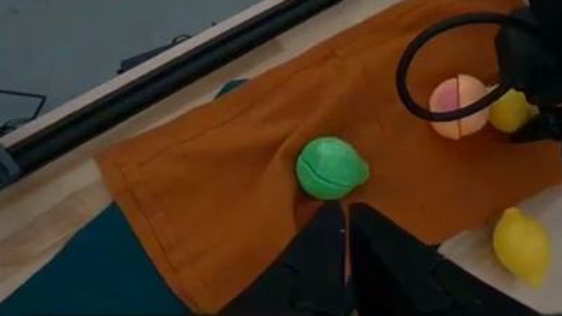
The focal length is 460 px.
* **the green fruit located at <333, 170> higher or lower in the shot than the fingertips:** Higher
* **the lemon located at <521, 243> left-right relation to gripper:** Right
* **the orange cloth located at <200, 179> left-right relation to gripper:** Left
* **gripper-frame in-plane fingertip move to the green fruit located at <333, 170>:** Right by 10 mm, down by 81 mm
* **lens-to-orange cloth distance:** 374 mm
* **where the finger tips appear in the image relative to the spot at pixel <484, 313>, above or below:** Above
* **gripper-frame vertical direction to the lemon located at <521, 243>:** Down
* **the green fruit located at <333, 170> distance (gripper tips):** 244 mm
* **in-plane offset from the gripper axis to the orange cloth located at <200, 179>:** Left by 97 mm, down by 95 mm
